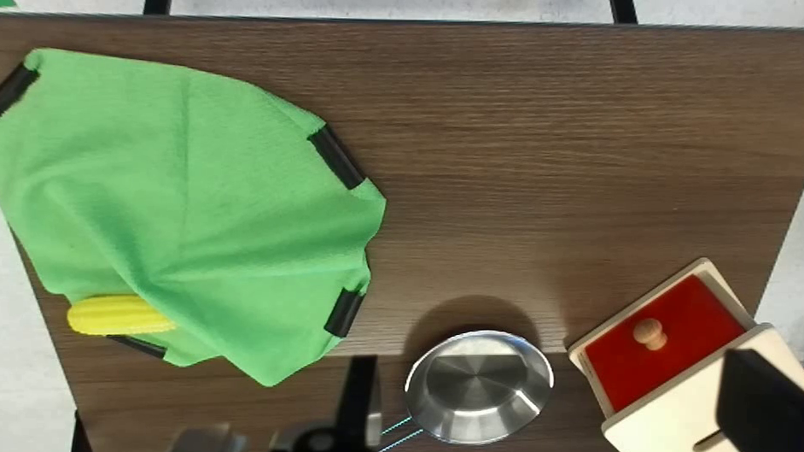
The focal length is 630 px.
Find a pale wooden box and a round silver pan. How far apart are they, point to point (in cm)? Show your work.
Pale wooden box: pixel (690, 396), depth ≈ 45.9 cm
Round silver pan: pixel (479, 386), depth ≈ 59.7 cm
Offset across the image ≈ 14.8 cm
Depth offset = 59.7 - 45.9 = 13.8 cm
Distance = √(offset across the image² + depth offset²) = √(14.8² + 13.8²) = 20.2 cm
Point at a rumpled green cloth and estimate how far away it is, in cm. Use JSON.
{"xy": [215, 204], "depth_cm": 46.1}
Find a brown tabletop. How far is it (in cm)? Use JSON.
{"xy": [584, 161], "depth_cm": 46.9}
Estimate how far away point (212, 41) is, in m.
0.404
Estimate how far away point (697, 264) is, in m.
0.525
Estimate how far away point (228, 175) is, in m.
0.449
